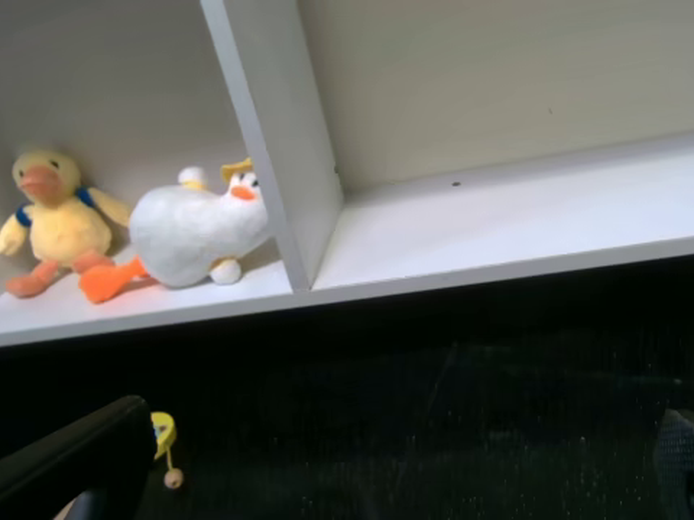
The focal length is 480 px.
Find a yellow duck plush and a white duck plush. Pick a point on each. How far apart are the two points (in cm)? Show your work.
Yellow duck plush: at (71, 233), depth ≈ 43.0 cm
White duck plush: at (200, 228), depth ≈ 33.9 cm
Offset across the image ≈ 15.3 cm
Depth offset = 43.0 - 33.9 = 9.1 cm
Total distance = sqrt(offset across the image^2 + depth offset^2) = sqrt(15.3^2 + 9.1^2) = 17.8 cm
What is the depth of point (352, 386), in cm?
36.2
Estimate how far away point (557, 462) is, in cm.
27.4
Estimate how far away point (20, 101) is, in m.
0.44
